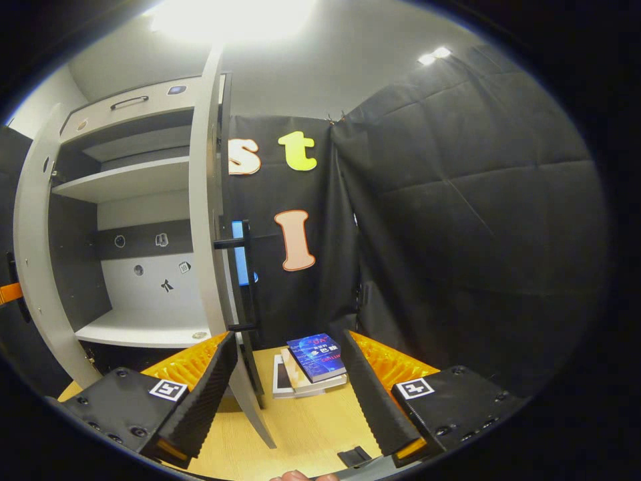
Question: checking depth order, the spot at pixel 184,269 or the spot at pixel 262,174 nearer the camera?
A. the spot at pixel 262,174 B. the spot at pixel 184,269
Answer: B

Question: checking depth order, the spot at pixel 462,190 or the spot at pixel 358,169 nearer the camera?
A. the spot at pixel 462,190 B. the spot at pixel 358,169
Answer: A

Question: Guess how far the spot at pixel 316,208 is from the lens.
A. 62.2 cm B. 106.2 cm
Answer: B

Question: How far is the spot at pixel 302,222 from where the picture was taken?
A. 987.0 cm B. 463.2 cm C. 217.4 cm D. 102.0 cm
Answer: D

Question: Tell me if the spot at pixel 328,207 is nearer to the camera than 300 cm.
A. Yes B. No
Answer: A

